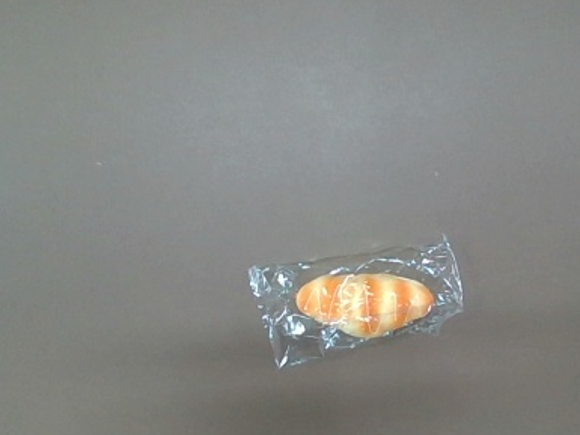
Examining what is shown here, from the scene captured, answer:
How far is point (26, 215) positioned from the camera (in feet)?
1.967

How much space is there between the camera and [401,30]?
56.5 centimetres

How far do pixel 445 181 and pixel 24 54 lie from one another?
423mm

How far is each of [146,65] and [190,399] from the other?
334 millimetres

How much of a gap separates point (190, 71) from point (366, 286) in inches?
10.52

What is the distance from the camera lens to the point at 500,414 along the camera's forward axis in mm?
574

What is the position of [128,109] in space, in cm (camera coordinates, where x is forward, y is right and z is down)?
(58.7, -15.5, -10.4)

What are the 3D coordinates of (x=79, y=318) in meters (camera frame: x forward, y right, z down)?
(0.601, -0.213, 0.103)

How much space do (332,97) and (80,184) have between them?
26.1 cm

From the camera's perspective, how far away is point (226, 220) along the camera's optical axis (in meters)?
0.585

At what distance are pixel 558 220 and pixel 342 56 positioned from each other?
0.266 meters

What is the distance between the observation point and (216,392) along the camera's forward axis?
593 mm

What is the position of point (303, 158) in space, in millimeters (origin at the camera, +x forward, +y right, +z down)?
(577, 14, -56)

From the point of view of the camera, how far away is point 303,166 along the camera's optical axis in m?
0.578

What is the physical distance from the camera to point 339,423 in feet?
1.918

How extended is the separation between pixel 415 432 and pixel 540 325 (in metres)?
0.168

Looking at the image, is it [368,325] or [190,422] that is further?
[190,422]

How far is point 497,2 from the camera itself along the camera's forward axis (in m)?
0.557

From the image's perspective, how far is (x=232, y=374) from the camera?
1.938 feet
